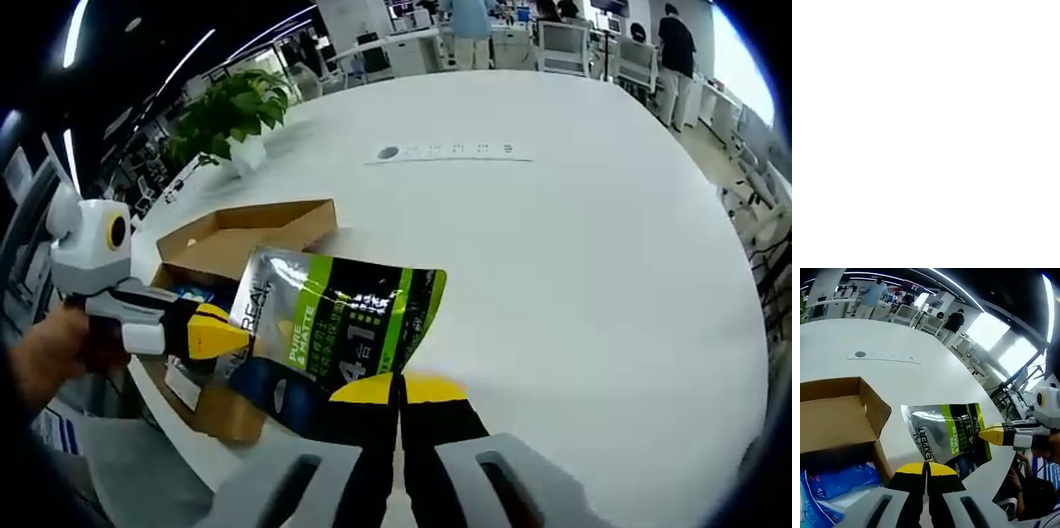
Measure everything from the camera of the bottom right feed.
Question: Which is farther from the spot the photo was taken from, the shiny green pouch at column 947, row 436 or the point at column 846, row 355?
A: the shiny green pouch at column 947, row 436
B: the point at column 846, row 355
Answer: B

Question: Which is farther from the spot the photo was taken from, the point at column 1001, row 329 or the point at column 894, row 315?
A: the point at column 894, row 315
B: the point at column 1001, row 329
Answer: B

Question: Which is farther from the spot the photo was taken from, the point at column 883, row 436 or the point at column 1014, row 346?
A: the point at column 1014, row 346
B: the point at column 883, row 436
Answer: A

Question: How far is the point at column 983, row 326 from where the picture was taken?
A: 54.1 ft
B: 25.5 ft
C: 12.0 ft
Answer: C

Question: Estimate how far from the lens the point at column 1000, row 331 is.
A: 10.5 ft
B: 4.9 ft
Answer: A

Question: Straight-line distance, the shiny green pouch at column 947, row 436 to the point at column 1014, row 346?
A: 47.4 ft
B: 26.6 ft
C: 14.9 ft
Answer: C

Question: Please give distance of the point at column 983, row 326 from the point at column 1000, row 331.
A: 5.2 ft
B: 2.5 ft
Answer: B

